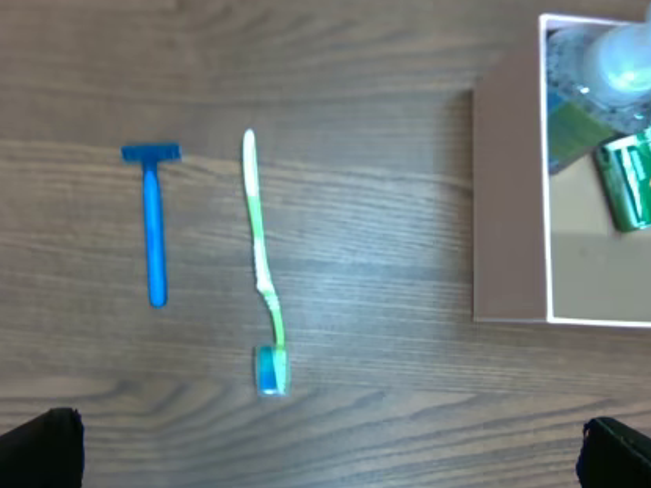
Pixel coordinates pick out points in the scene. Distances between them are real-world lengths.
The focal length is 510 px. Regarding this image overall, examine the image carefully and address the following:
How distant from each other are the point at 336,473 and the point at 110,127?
0.965 feet

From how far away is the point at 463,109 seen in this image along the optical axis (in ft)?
1.334

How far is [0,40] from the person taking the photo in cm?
37.1

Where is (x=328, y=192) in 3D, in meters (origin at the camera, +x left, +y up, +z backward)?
(-0.002, 0.038, -0.383)

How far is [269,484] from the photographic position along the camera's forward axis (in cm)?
34.7

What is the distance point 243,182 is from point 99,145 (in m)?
0.106

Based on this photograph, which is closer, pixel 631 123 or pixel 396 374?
pixel 631 123

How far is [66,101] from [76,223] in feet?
0.296

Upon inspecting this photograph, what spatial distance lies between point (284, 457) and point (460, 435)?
0.128 m

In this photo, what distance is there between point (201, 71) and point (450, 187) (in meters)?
0.209

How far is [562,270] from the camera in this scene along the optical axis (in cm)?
39.5

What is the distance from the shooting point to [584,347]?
389 mm

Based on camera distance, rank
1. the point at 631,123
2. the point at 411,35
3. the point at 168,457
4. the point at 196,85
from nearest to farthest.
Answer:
the point at 631,123
the point at 168,457
the point at 196,85
the point at 411,35

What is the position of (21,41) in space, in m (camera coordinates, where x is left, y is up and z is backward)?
(0.220, 0.146, -0.372)

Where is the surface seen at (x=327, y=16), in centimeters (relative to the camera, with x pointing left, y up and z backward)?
(-0.1, 17.9, -40.4)

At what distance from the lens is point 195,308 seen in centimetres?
35.9

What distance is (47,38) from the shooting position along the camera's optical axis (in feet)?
1.231

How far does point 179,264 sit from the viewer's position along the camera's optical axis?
362mm

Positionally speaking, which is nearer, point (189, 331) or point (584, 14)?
point (189, 331)

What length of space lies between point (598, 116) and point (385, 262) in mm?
169

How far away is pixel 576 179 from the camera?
409 millimetres

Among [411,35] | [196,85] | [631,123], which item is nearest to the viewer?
[631,123]
